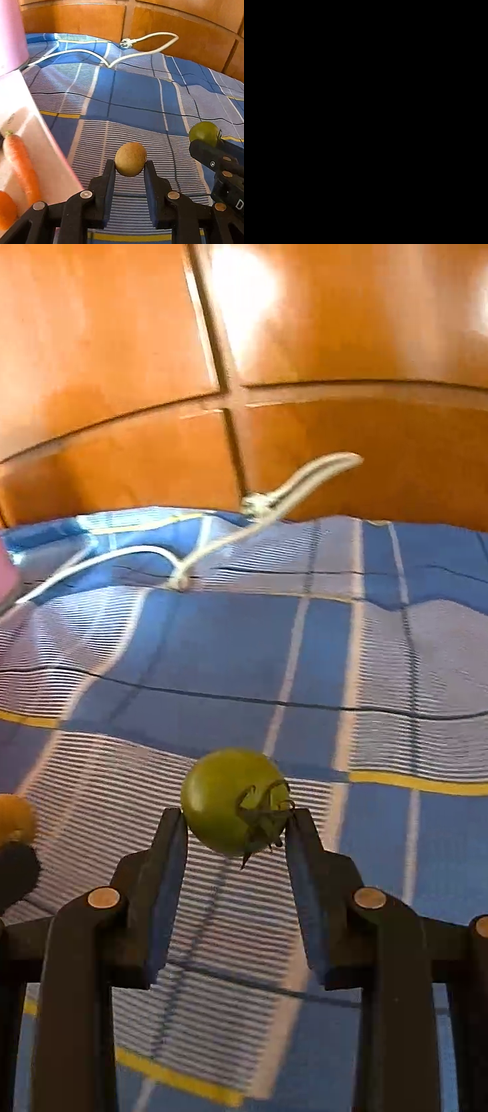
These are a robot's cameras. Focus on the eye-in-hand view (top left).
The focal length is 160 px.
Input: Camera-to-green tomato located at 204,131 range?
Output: About 14 centimetres from the camera.
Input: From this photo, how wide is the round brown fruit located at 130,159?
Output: Just about 2 centimetres.
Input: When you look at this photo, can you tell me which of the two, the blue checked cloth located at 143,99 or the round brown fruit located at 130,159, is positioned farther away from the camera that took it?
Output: The blue checked cloth, I'd say.
